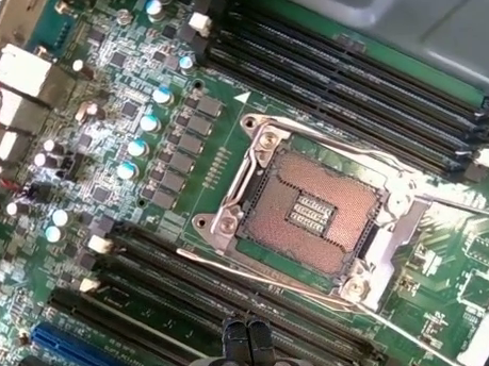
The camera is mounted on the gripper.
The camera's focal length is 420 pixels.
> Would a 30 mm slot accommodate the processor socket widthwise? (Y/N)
N.
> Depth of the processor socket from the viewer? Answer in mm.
About 210 mm.
